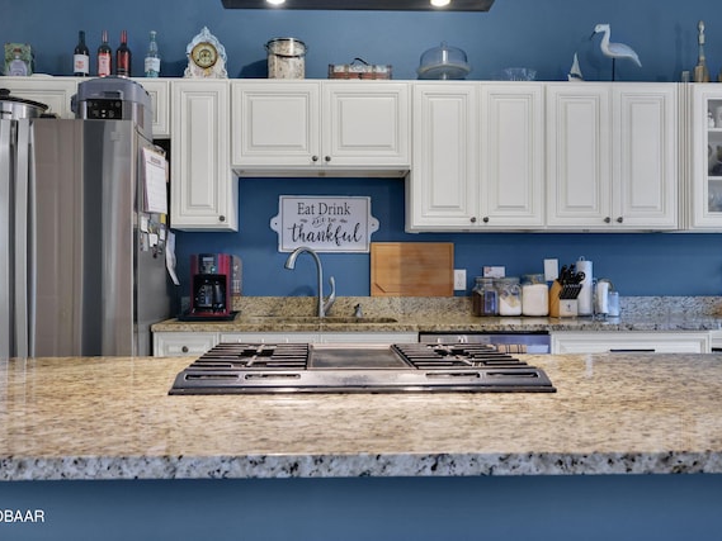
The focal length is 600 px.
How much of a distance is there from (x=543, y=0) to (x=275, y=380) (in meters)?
3.38

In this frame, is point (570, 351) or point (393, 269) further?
point (393, 269)

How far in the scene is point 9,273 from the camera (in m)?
2.54

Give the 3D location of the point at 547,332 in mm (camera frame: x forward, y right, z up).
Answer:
(2903, 891, -297)

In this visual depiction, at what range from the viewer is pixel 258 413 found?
913 mm

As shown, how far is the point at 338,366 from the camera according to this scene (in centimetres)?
126

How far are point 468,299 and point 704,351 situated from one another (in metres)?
1.22

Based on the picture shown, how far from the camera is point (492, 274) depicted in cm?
359

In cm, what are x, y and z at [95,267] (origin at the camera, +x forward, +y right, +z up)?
(258, -115, 1)

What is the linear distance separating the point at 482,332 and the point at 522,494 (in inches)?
79.0

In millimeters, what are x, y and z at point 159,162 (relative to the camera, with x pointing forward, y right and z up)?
(2924, -986, 527)

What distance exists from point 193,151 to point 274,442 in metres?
2.65

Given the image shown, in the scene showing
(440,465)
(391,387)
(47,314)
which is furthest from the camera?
(47,314)

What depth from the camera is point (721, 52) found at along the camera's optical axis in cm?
369

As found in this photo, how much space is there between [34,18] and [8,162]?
140 centimetres

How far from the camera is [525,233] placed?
359cm

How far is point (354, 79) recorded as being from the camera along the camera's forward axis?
3.23 metres

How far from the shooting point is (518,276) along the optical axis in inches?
142

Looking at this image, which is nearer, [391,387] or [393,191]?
[391,387]

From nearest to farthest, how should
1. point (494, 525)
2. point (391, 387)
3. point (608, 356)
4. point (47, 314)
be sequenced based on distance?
point (494, 525), point (391, 387), point (608, 356), point (47, 314)

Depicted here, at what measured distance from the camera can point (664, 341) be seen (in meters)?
2.98

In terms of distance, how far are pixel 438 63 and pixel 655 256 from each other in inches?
68.4

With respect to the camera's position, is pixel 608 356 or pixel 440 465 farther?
pixel 608 356
